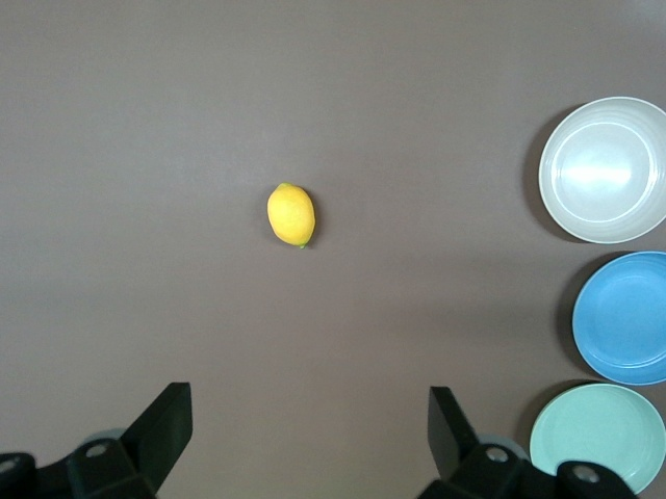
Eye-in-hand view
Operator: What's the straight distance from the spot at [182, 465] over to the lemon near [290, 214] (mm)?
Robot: Roughly 454 mm.
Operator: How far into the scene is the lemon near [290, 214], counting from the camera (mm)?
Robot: I'd estimate 544 mm.
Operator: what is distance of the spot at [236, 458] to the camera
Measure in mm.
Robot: That's 648 mm.
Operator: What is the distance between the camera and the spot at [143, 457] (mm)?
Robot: Roughly 114 mm from the viewpoint.
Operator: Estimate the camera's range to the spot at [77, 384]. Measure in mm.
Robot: It's 641 mm away.
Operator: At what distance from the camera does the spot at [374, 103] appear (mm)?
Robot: I'd say 571 mm.
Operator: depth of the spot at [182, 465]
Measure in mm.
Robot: Approximately 653 mm.
